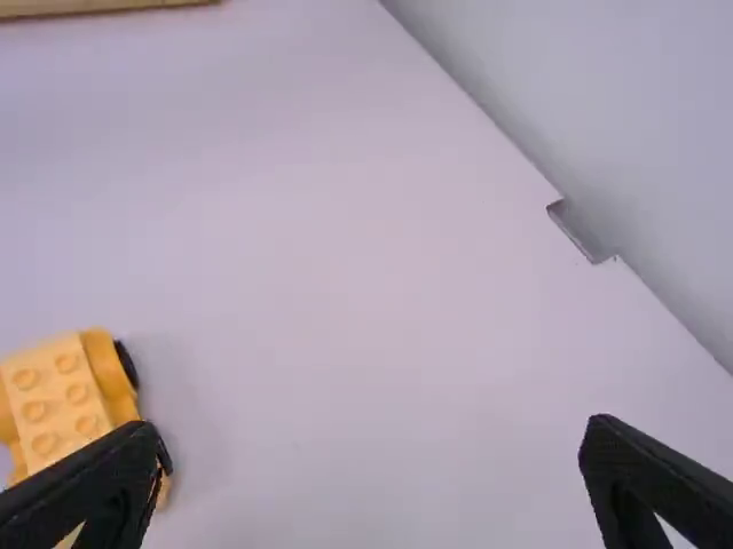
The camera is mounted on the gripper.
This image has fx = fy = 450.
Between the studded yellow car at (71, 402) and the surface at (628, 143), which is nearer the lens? That's the studded yellow car at (71, 402).
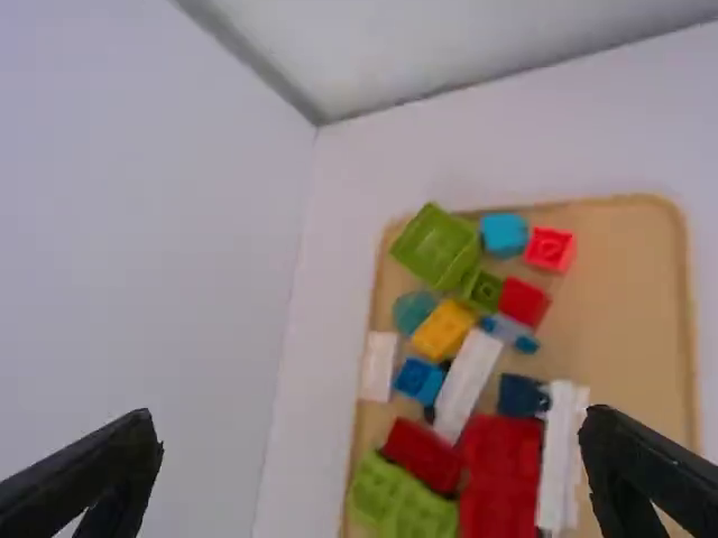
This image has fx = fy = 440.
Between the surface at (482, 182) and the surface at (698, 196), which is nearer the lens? That's the surface at (698, 196).
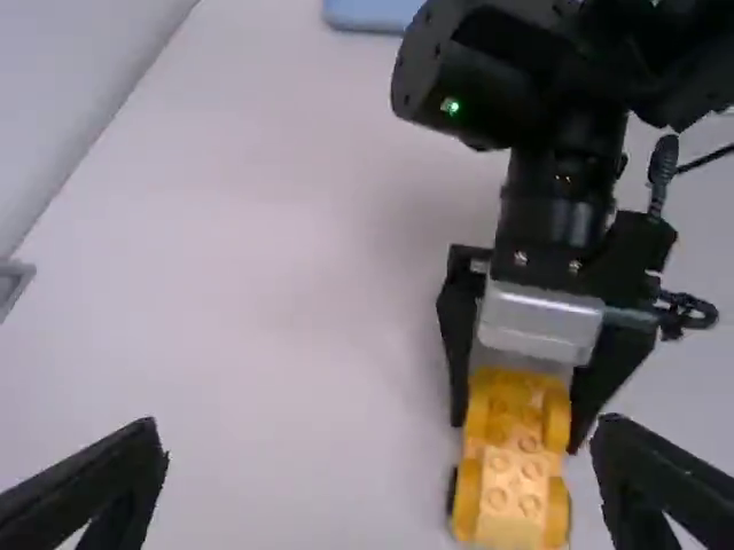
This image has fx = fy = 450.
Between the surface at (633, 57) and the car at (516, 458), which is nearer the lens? That's the surface at (633, 57).
